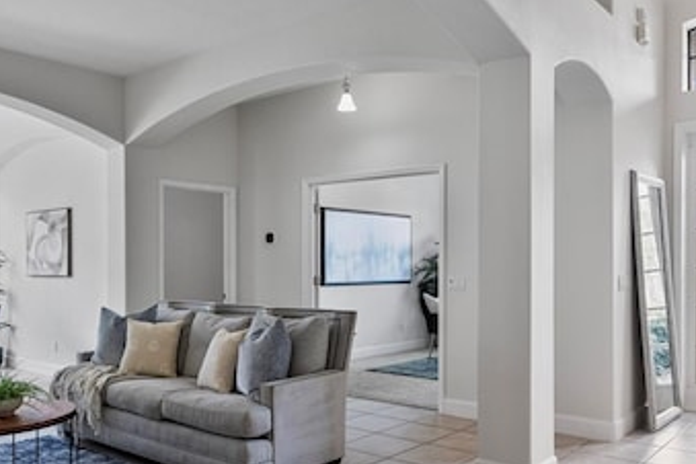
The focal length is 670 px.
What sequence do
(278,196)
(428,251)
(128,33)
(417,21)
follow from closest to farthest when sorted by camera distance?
1. (417,21)
2. (128,33)
3. (278,196)
4. (428,251)

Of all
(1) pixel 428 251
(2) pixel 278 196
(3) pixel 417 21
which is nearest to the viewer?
(3) pixel 417 21

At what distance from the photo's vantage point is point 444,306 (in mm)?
5668

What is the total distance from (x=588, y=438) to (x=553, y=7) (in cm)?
286

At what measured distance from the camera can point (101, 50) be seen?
18.7 ft

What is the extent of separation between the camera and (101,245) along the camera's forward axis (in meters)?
7.04

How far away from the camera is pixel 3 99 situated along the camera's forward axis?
5.65 meters

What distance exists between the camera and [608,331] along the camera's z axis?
14.8 ft

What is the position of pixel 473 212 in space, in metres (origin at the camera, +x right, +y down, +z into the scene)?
(1.06, -0.15, 5.60)

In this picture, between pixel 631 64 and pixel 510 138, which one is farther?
pixel 631 64

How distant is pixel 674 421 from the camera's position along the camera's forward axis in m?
4.98

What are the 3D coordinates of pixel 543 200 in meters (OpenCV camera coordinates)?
(1.09, -0.17, 3.70)

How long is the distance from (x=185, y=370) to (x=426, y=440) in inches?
69.3

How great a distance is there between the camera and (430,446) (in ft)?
14.7

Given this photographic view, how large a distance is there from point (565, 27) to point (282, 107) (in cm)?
379

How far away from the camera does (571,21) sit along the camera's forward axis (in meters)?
4.11

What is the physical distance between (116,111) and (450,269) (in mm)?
3419

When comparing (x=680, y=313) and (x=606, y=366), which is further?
(x=680, y=313)

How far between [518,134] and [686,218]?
2.66 metres

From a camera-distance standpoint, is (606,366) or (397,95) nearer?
(606,366)

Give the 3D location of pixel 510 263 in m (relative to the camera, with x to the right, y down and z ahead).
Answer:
(0.89, 0.18, 3.63)

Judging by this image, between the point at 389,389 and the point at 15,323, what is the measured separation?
4890 millimetres

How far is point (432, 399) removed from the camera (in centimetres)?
609
